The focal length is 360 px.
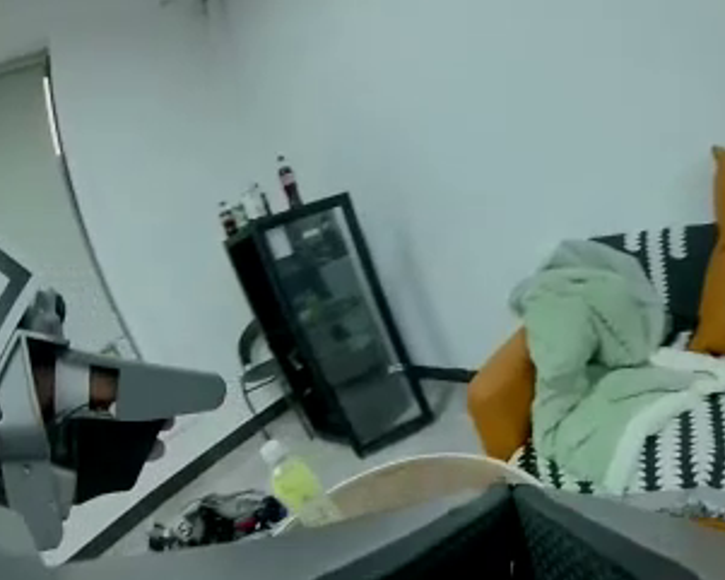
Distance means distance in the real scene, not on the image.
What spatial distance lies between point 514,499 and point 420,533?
3.2cm

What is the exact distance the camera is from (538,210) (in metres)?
1.114

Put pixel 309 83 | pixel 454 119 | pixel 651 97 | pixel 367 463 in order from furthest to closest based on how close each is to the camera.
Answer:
pixel 309 83 > pixel 367 463 > pixel 454 119 > pixel 651 97

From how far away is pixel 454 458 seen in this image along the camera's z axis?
654 millimetres

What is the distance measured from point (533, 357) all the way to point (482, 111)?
89.5 cm

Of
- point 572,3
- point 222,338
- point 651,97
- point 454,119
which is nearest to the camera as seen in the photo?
point 651,97

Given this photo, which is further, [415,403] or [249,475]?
[249,475]

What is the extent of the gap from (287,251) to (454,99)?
32.93 inches

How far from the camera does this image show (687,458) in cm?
41.0

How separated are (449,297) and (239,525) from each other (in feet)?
4.286

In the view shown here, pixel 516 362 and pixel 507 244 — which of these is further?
pixel 507 244

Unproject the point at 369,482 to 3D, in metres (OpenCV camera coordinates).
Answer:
(-0.006, 0.390, 0.713)

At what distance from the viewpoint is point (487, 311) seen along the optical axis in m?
1.472

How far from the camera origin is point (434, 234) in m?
1.543

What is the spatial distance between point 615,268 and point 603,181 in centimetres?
28.9

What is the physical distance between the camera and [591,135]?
87.9 cm

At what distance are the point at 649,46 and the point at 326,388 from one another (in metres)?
1.624

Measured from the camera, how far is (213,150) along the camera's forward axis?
2.407m

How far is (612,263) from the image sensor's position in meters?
0.824

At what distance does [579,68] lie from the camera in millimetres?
835

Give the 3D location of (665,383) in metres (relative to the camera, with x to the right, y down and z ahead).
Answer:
(0.594, 0.196, 0.540)

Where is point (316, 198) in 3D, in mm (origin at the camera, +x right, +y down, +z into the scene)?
(-272, -516, 2159)
